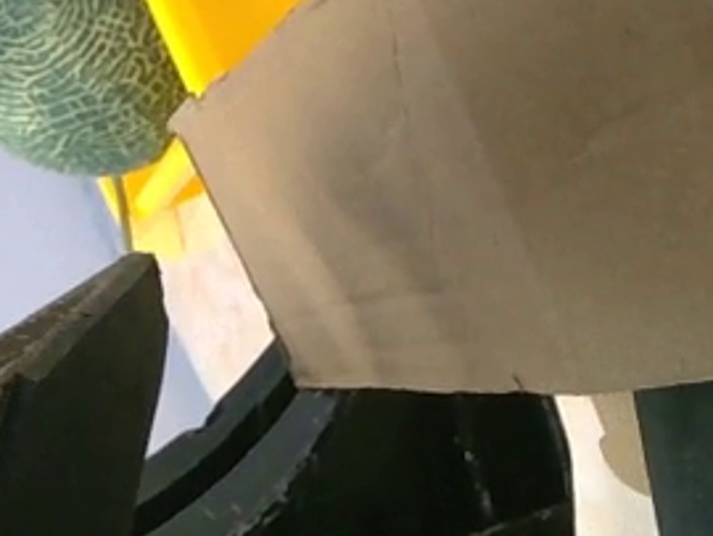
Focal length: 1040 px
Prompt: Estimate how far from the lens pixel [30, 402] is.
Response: roughly 9.7cm

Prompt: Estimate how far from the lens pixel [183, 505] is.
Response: roughly 20.7cm

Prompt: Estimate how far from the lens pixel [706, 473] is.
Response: roughly 11.1cm

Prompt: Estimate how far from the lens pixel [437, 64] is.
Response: roughly 11.8cm

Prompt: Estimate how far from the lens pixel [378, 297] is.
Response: roughly 15.5cm

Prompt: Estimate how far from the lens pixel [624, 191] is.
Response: roughly 10.3cm

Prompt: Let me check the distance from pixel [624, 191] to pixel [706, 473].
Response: roughly 3.2cm

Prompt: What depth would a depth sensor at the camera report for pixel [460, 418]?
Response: roughly 22.0cm

